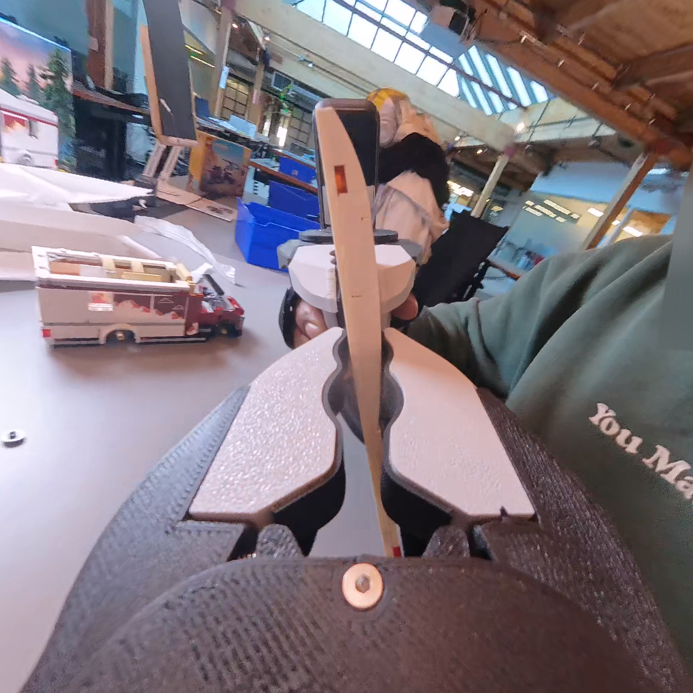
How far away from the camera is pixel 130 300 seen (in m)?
0.329

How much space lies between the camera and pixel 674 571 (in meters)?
0.180

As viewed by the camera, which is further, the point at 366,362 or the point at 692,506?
the point at 692,506

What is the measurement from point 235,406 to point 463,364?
1.329 ft

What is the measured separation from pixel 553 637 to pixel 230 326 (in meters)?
0.417

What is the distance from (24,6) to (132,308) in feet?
18.758

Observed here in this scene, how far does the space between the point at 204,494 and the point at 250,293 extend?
0.529 m

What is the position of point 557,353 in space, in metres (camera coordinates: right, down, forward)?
(0.201, 0.006, 0.308)

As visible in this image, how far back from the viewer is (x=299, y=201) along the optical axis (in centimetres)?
152.4

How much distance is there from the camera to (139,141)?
370.0 centimetres

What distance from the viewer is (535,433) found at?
0.290 metres

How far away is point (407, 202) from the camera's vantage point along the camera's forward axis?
1005 mm

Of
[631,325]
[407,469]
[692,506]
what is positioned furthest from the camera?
[631,325]

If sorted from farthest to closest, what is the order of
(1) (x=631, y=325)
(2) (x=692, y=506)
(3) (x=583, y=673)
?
1. (1) (x=631, y=325)
2. (2) (x=692, y=506)
3. (3) (x=583, y=673)

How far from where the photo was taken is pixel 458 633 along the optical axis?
4.3cm

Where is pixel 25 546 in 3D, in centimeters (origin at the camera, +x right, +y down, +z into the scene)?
(-16.9, 10.6, 18.5)

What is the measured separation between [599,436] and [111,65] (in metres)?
6.125

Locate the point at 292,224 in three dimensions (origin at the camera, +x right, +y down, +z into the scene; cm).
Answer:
(-14.9, -34.7, 97.2)

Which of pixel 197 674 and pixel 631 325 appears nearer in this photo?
pixel 197 674

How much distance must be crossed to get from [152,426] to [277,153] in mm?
4424

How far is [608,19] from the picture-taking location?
3497 millimetres

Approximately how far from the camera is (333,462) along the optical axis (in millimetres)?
73

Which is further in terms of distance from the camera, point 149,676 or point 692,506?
point 692,506
